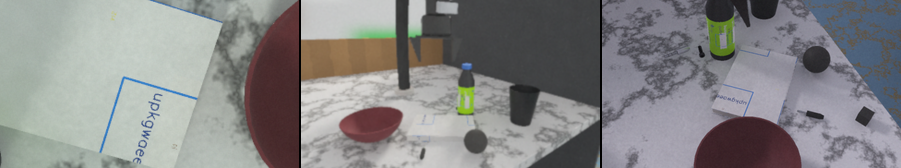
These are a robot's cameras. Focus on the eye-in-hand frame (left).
The distance from the camera to the book at [82, 62] is 29.6 centimetres.
Seen from the camera, of the point at [67, 13] and the point at [230, 136] the further one is the point at [230, 136].
By my estimate, the point at [51, 5] is 28.6 centimetres from the camera.
The photo places the point at [63, 26] at a depth of 29.0 centimetres.
distance from the point at [230, 136] to the book at [82, 62] is roughly 14.1 centimetres
The point at [230, 167] sits 34.7 centimetres from the camera.
In camera coordinates, the point at [3, 106] has a depth of 29.1 centimetres.
The straight-line distance between the point at [230, 167] and the point at [51, 5] is 20.1 centimetres.
